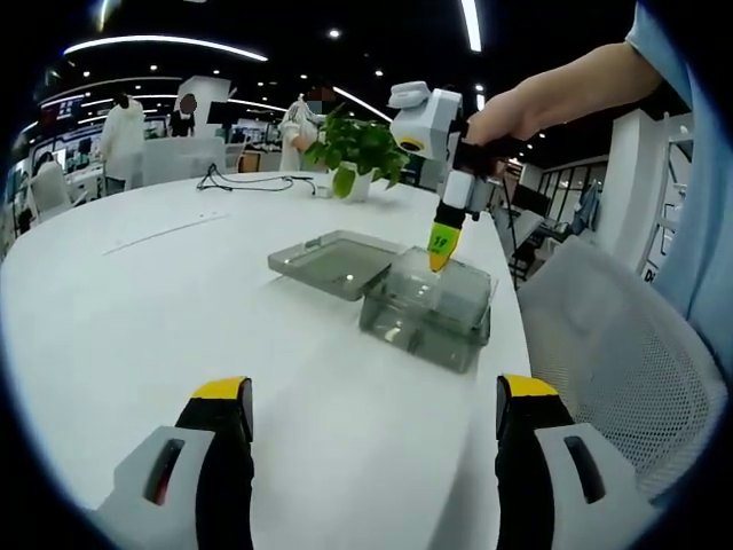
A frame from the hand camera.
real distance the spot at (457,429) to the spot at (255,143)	589.6 cm
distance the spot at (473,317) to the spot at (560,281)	23.5 cm
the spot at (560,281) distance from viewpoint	30.6 cm
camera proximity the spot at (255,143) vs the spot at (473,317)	the spot at (473,317)
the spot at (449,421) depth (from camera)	15.1 cm
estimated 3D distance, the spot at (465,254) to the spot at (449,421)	43.6 cm
